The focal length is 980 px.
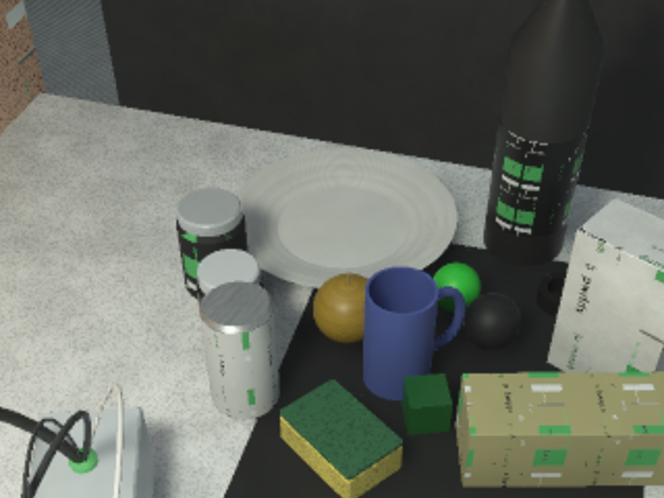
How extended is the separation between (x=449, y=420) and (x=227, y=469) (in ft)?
0.682

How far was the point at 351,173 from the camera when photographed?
119.6 cm

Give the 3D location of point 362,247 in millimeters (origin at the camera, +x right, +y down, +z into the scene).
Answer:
(33, 0, 1099)

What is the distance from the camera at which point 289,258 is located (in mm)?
1081

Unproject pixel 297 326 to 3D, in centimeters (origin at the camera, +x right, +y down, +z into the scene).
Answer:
(-3.5, 8.0, 100.9)

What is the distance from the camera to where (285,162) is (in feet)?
3.923

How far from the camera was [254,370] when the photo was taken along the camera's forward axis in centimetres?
86.9

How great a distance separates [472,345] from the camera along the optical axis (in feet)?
3.237

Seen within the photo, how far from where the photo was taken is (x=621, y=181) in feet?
4.714

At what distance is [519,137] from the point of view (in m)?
0.989

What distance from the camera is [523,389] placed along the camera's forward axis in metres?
0.845

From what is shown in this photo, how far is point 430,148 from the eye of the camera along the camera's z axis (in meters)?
1.503

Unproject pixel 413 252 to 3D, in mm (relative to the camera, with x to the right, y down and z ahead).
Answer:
(89, 5, 1082)
